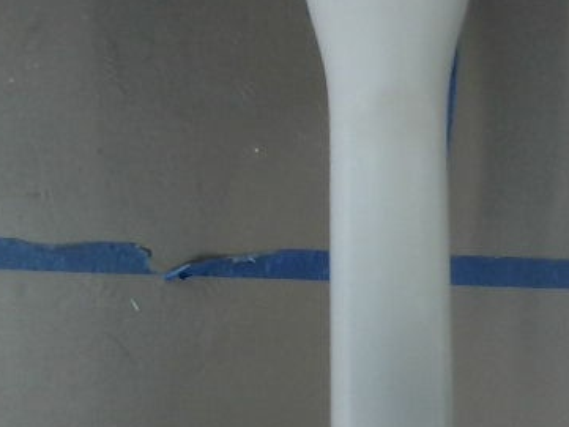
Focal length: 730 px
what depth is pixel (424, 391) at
0.149 m or so.

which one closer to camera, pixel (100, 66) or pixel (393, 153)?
It's pixel (393, 153).

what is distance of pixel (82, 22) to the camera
The depth is 0.207 m.

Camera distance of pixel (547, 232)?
The camera is 0.219 m from pixel (547, 232).

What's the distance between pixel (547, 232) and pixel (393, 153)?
I'd say 0.089 m.

